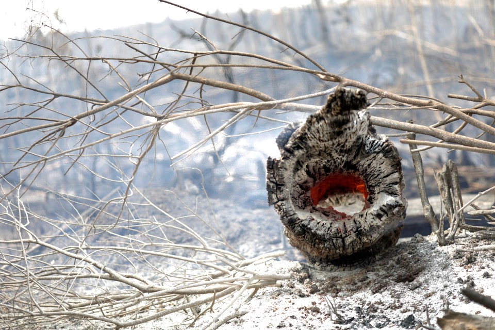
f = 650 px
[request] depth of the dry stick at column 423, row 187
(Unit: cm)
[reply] 161
